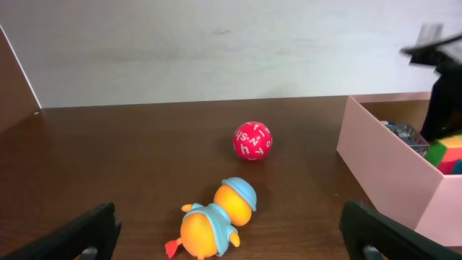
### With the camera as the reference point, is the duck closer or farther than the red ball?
closer

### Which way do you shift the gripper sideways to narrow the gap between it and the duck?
left

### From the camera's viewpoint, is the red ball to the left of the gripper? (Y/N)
N

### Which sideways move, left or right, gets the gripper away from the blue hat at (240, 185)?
left

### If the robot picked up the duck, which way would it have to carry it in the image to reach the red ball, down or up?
up

